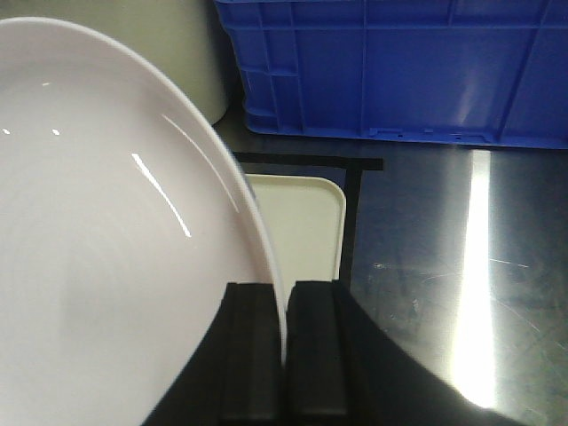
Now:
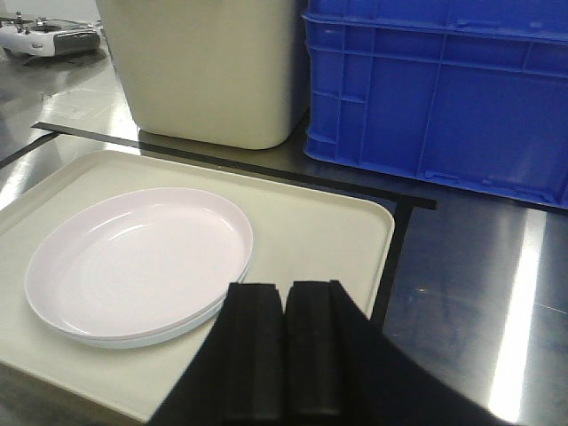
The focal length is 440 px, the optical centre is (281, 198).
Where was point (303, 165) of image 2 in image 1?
[248, 141]
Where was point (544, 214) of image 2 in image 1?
[487, 154]
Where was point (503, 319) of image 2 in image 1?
[454, 281]
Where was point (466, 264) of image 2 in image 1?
[417, 228]
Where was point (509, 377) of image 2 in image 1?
[463, 340]
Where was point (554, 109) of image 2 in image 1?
[484, 57]
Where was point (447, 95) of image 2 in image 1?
[377, 57]
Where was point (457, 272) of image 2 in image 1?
[409, 238]
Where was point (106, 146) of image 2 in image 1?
hidden
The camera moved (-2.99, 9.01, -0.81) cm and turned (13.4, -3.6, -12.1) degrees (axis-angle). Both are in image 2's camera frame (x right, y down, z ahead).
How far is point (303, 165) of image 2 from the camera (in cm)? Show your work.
In image 1: (248, 141)
Lens distortion: small
With the camera's turn undone = (248, 141) rotated by (-13.4, 3.6, 12.1) degrees = (277, 241)
Parallax in y = 241 - 165 = 76 px
Pixels from centre = 241 - 198 = 43 px
Depth = (focal length · move down - pixels from centre · move ahead) / parallax = (440 · 9.01 - 43 · (-0.81)) / 76 = (3964.4 - (-34.83)) / 76 = 3999.23 / 76 = 52.6 cm
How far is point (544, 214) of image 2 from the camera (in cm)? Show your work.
In image 1: (487, 154)
Lens distortion: small
With the camera's turn undone = (487, 154) rotated by (-13.4, 3.6, 12.1) degrees = (519, 307)
Parallax in y = 307 - 214 = 93 px
Pixels from centre = 307 - 198 = 109 px
Depth = (focal length · move down - pixels from centre · move ahead) / parallax = (440 · 9.01 - 109 · (-0.81)) / 93 = (3964.4 - (-88.29)) / 93 = 4052.69 / 93 = 43.6 cm
